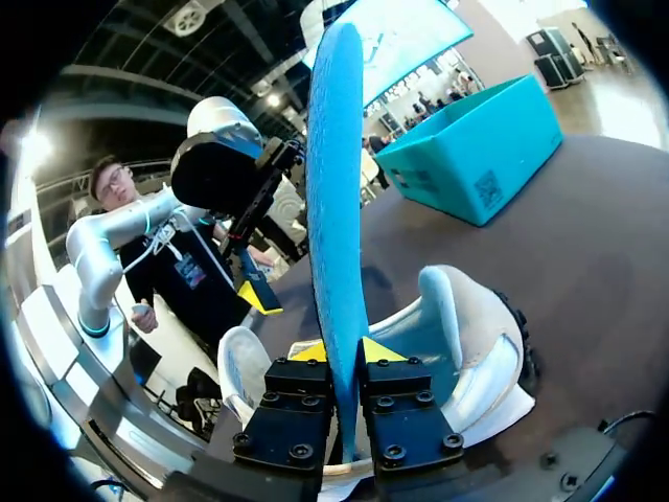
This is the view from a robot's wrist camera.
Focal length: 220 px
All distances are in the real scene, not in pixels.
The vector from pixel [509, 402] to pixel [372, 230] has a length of 509 mm.
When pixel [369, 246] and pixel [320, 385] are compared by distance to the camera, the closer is pixel [320, 385].
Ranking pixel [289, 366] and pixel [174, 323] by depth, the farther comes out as pixel [174, 323].
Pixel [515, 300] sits 160 mm from the camera.
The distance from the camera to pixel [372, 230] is 565 mm.
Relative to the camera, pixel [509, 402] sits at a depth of 80 mm.
